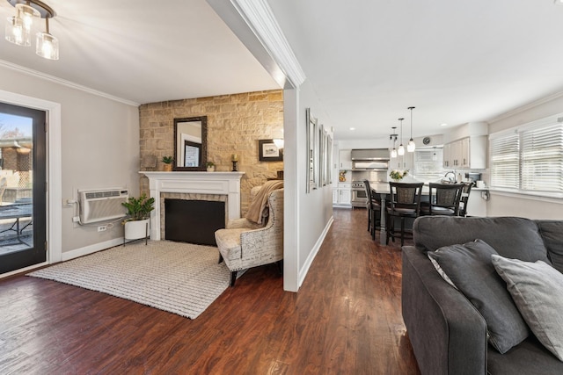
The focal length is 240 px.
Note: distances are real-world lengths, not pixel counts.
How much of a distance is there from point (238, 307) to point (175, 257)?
1683 millimetres

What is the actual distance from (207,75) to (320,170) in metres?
2.21

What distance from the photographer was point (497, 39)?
2.08 metres

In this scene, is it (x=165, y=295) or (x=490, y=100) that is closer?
(x=165, y=295)

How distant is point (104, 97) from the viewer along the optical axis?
384 cm

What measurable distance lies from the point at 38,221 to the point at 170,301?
239 cm

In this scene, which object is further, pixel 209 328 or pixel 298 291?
pixel 298 291

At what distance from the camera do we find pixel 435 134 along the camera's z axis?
6980 millimetres

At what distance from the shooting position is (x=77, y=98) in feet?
11.5

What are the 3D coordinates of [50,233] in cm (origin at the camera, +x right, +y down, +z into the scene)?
(-313, 62, 323)

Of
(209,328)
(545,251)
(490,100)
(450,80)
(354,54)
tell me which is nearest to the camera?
(545,251)

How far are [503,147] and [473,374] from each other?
224 inches

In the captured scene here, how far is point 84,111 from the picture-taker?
3.58 meters

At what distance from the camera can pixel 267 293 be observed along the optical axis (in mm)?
2457

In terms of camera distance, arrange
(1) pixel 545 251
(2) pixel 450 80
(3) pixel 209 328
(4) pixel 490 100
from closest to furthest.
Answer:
(1) pixel 545 251 → (3) pixel 209 328 → (2) pixel 450 80 → (4) pixel 490 100

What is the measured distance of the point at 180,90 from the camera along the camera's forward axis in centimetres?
367

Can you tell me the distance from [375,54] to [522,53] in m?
1.44

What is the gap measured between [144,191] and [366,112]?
4.50 meters

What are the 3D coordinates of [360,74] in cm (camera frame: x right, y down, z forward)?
(94, -135, 283)

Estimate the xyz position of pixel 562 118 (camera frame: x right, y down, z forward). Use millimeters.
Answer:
(4088, -1011, 3459)

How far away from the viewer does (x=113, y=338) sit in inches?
70.6

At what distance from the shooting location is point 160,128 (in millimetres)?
4277

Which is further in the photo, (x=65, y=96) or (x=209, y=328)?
(x=65, y=96)
